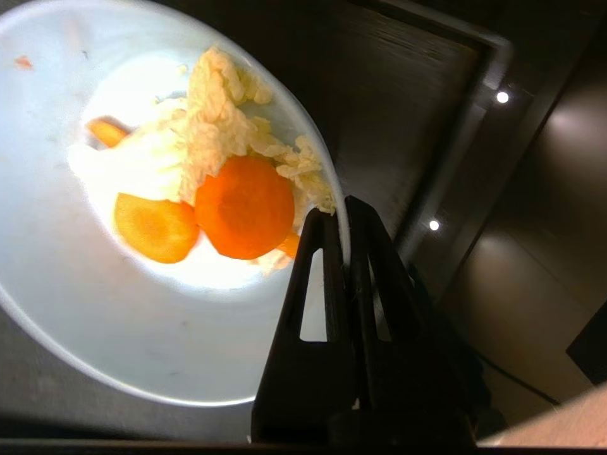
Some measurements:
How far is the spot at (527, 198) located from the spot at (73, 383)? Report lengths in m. 0.237 m
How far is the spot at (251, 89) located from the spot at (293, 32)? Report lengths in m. 0.029 m
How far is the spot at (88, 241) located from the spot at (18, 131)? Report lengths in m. 0.050 m
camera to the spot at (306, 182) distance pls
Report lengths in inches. 5.6 in
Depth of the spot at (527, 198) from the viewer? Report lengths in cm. 17.9 cm
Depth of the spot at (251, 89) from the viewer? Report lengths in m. 0.135 m
